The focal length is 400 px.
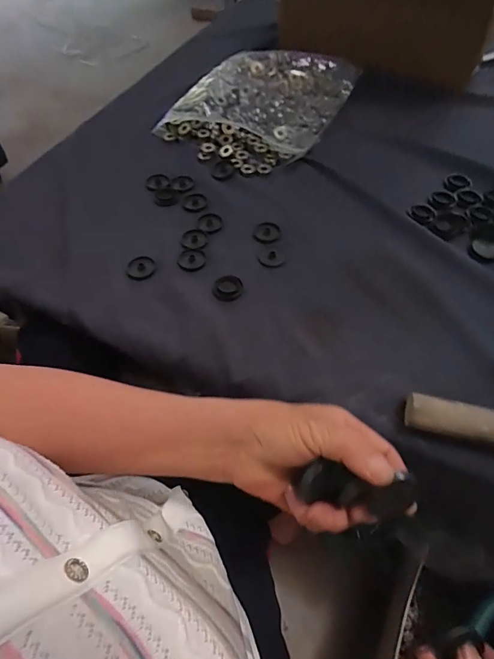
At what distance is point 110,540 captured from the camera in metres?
0.21

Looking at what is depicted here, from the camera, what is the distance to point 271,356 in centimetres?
39.8

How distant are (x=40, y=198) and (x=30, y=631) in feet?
1.90

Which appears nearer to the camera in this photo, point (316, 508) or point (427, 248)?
point (316, 508)

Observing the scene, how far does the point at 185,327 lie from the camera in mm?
423

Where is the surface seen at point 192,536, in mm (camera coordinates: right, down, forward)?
(-42, 160, 306)

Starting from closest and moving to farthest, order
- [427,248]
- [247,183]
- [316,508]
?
[316,508], [427,248], [247,183]

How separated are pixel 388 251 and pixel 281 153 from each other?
242mm

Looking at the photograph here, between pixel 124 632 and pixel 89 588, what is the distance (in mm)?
25

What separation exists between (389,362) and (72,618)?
0.31 m

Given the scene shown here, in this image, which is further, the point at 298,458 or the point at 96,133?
the point at 96,133

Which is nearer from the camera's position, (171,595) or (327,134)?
(171,595)

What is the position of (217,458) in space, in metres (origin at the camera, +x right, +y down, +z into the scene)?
(-0.020, 0.088, 0.270)

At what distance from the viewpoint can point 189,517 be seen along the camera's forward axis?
327 millimetres

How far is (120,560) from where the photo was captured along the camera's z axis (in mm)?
205

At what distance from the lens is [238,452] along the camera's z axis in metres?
0.26

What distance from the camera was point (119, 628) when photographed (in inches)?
6.92

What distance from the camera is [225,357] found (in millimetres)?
403

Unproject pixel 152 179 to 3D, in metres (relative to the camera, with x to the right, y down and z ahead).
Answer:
(-0.140, -0.222, 0.586)

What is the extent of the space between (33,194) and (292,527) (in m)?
0.70

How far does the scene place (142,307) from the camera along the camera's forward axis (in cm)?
44.2

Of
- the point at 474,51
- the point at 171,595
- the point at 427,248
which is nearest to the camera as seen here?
the point at 171,595

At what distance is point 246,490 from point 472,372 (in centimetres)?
24.5
